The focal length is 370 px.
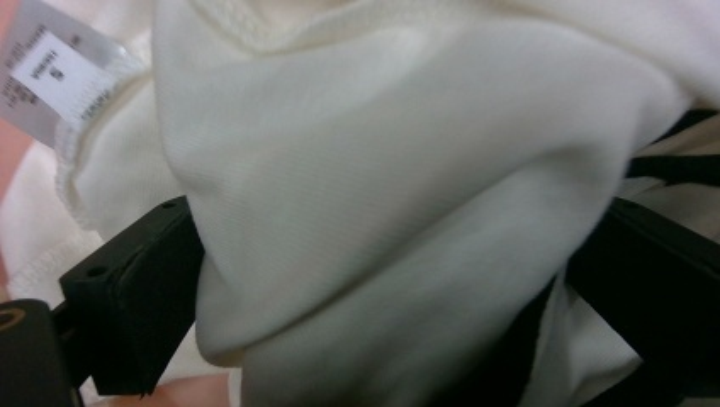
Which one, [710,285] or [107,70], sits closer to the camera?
[710,285]

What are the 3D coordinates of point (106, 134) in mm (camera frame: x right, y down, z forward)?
(-58, -16, 85)

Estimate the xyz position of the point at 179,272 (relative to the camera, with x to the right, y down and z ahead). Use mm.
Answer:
(-36, 14, 73)

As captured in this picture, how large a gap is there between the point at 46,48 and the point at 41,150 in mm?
39

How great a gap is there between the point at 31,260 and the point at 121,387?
2.79 inches

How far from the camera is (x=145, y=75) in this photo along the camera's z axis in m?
0.09

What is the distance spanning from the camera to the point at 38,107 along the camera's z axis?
0.09 m

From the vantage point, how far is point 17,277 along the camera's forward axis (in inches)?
4.12

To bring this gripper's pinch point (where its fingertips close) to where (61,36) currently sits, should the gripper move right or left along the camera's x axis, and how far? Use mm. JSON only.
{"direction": "left", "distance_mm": 82}

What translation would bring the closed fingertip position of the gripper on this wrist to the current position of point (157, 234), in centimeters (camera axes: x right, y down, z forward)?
(-4.8, -0.1, -4.4)

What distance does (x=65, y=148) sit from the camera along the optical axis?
0.09 metres

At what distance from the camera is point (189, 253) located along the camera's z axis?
76 millimetres

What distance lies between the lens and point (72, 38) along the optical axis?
8.8cm

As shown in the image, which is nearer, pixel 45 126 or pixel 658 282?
pixel 658 282

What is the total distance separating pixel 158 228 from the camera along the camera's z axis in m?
0.07

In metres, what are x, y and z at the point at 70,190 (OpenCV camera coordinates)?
(-0.065, -0.003, 0.082)

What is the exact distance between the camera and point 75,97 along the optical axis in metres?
0.09

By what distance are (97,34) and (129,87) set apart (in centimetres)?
1.7

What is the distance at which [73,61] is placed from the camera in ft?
0.28

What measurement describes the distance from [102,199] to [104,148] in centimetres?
1.3

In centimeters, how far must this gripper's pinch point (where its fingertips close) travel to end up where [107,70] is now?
8.4

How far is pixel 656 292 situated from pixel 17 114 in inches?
5.66

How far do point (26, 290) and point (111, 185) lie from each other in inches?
1.85
